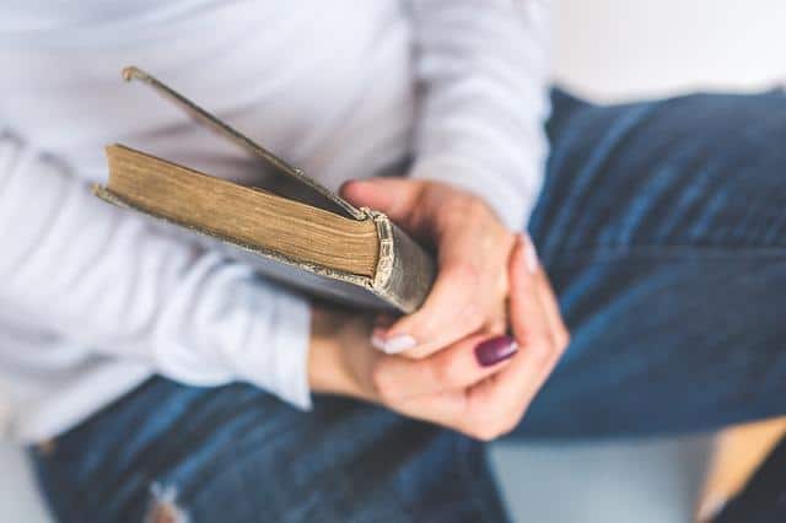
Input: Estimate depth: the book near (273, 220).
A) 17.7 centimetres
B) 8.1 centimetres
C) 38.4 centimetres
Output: C)
